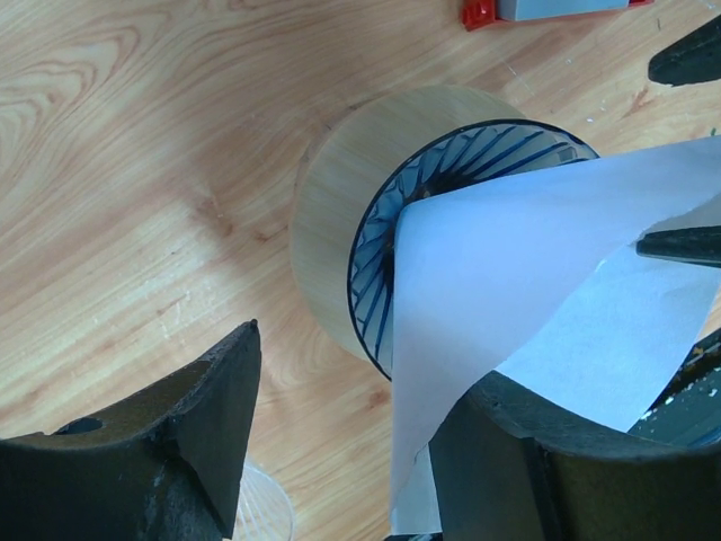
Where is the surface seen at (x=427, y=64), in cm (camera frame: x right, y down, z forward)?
(3.9, -12.0, 28.6)

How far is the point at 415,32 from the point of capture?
279 millimetres

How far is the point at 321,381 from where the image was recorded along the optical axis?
0.33 m

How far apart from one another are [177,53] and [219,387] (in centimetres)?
22.2

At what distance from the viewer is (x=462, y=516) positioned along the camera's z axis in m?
0.10

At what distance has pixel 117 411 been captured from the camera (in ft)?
0.26

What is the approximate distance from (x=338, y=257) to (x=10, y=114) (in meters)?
0.20

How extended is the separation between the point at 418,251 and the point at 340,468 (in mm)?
260

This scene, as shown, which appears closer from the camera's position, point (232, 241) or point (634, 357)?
point (634, 357)

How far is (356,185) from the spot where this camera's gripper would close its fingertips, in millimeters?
64

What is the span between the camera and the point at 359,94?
282 millimetres

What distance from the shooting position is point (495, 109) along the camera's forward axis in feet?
0.63

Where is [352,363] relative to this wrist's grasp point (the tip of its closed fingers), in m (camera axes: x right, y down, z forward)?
(0.000, 0.044, 0.183)

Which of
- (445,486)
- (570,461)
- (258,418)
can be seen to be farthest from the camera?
(258,418)

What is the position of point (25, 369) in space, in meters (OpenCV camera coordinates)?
(-0.201, 0.059, 0.282)

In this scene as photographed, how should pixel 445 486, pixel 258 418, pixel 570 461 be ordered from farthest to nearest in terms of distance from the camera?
pixel 258 418, pixel 445 486, pixel 570 461

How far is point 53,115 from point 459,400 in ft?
0.85

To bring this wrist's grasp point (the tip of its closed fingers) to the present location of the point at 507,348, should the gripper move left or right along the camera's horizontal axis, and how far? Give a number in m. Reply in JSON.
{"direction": "right", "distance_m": 0.037}

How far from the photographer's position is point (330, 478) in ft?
1.17

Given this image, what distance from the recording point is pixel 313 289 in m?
0.20

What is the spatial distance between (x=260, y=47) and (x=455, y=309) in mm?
209

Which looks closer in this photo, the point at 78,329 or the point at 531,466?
the point at 531,466

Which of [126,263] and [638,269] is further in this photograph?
[126,263]

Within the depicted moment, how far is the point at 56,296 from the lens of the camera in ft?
0.90

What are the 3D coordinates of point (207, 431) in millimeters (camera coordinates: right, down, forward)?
(-28, 29, 87)

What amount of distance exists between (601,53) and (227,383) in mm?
316

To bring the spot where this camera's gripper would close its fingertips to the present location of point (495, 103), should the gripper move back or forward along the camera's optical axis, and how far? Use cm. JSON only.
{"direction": "forward", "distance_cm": 4.2}
